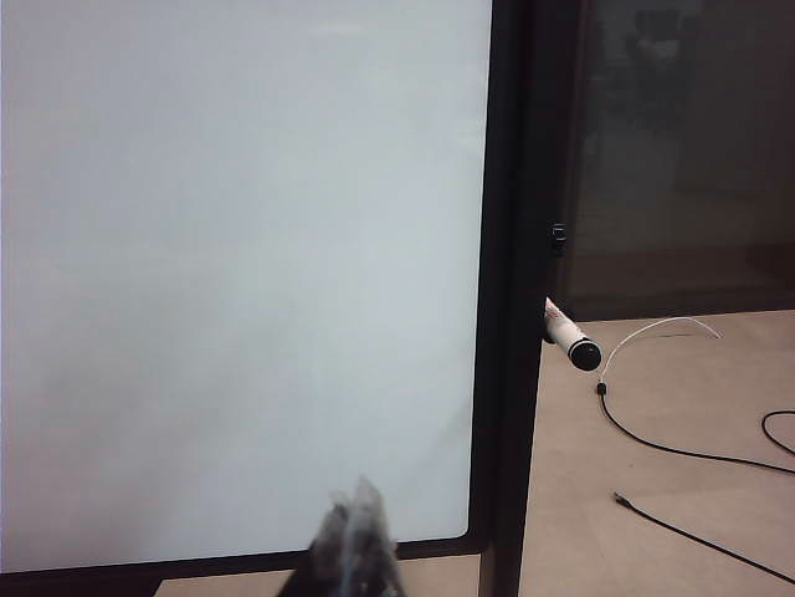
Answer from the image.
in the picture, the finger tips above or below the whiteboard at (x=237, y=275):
Below.
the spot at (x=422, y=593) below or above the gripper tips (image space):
Below.
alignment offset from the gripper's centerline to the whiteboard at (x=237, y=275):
Left: 8.7 centimetres, down: 7.0 centimetres.
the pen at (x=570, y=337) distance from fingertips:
22.4 centimetres.
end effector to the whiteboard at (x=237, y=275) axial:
20.6 centimetres.
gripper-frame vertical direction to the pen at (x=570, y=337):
Down.
